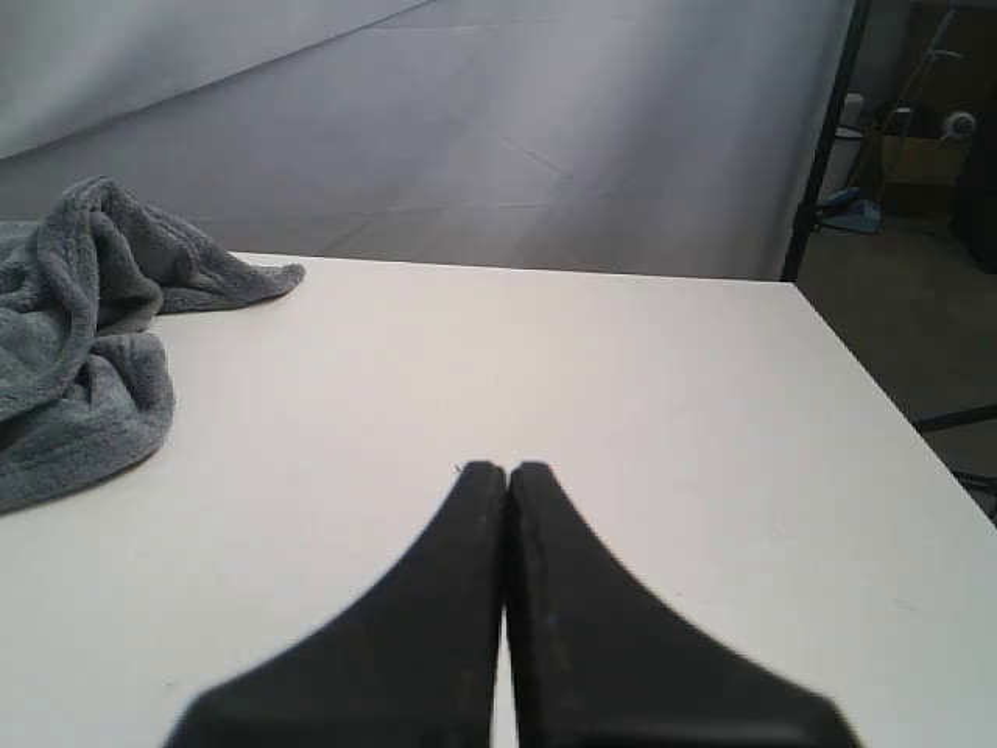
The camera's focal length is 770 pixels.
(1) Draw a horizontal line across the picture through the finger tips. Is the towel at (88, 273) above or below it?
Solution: Above
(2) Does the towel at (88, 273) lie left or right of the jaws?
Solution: Left
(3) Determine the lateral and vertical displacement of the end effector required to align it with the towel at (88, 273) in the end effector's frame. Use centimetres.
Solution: 21.8cm left, then 3.6cm down
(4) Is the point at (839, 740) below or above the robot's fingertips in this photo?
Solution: Below
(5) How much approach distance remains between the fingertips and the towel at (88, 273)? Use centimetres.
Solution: 30.4cm
